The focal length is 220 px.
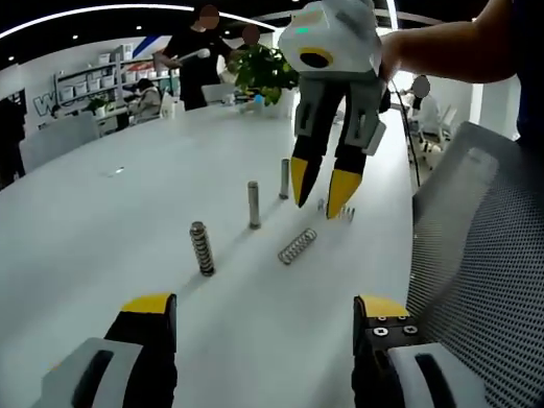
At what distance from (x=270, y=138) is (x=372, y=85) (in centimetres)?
47.4

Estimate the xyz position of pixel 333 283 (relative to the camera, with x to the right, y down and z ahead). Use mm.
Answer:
(59, 76, 197)

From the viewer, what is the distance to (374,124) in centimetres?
16.1

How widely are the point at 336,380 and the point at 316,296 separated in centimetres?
8.1

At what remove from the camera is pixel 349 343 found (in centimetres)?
14.2

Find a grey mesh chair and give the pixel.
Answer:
(494, 282)

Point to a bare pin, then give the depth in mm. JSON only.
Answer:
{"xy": [252, 204], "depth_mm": 250}

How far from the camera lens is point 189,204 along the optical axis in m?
0.32

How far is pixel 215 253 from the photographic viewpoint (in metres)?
0.23

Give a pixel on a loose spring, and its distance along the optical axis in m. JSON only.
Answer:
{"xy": [298, 245], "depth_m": 0.238}

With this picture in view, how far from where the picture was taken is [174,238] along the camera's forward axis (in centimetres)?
24.9

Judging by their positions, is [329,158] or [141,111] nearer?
[329,158]

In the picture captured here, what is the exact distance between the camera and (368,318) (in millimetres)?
82

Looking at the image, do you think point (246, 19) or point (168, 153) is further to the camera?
point (246, 19)

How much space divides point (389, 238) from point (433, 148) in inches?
165.01

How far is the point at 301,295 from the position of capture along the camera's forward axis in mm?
186

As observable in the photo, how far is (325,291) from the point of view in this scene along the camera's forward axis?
0.19 meters

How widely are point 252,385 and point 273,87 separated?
878 millimetres

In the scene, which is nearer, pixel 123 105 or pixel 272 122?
pixel 272 122

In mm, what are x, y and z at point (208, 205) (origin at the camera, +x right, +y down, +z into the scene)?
(-92, 2, 312)
